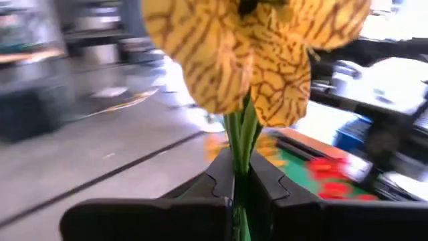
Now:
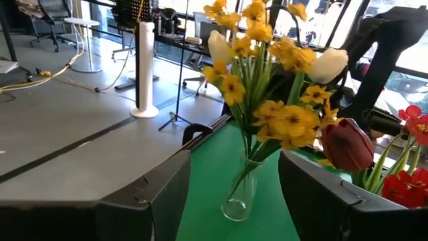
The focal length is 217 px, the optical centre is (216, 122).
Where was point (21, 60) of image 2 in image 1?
[128, 85]
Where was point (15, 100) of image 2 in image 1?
[119, 116]
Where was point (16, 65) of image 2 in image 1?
[125, 89]
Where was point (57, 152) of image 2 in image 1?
[142, 158]
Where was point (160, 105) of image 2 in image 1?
hidden
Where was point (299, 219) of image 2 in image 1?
on the gripper
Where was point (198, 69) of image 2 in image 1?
hidden
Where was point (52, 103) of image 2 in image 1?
[143, 118]
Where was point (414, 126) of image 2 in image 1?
moved
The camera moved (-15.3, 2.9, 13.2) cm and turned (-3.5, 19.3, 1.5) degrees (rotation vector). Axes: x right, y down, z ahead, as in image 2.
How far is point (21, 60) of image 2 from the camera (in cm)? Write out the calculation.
Same point in image 1: (128, 85)
Lens distortion: small
Corrected for the turn = (128, 85) rotated by (3.5, -19.3, -1.5) degrees = (21, 65)
Disparity in y = 65 - 60 = 5 px, too small to triangulate
Estimated depth ≈ 316.0 cm
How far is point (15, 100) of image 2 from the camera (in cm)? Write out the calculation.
Same point in image 1: (119, 116)
Lens distortion: small
Corrected for the turn = (119, 116) rotated by (3.5, -19.3, -1.5) degrees = (10, 104)
Disparity in x = 10 - 15 = -5 px, too small to triangulate
Estimated depth ≈ 232.2 cm
